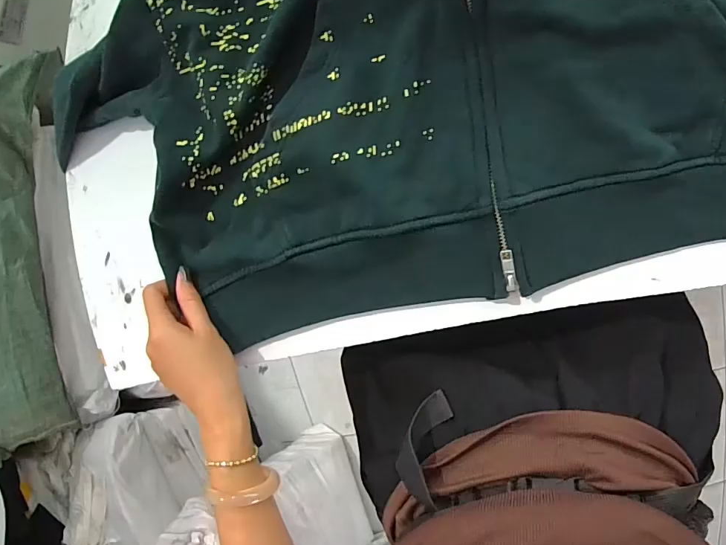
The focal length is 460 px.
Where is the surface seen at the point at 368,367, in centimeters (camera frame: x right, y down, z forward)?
(0.4, 8.8, 42.6)

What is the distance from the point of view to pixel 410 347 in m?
0.378

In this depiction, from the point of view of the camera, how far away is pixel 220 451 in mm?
325

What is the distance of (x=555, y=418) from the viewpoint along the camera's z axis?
290mm

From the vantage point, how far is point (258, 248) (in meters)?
0.351

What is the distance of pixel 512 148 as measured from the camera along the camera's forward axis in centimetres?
28.4

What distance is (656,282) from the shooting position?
0.275 meters

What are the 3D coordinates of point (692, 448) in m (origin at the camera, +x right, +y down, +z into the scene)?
(0.277, 0.153, 0.296)

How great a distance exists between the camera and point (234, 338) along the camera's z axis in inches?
14.80

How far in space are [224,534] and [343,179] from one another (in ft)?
0.965

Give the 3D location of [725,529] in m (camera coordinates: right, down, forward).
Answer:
(1.105, 0.834, 0.938)

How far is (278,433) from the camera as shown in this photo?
1322 millimetres

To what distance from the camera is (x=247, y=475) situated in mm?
329
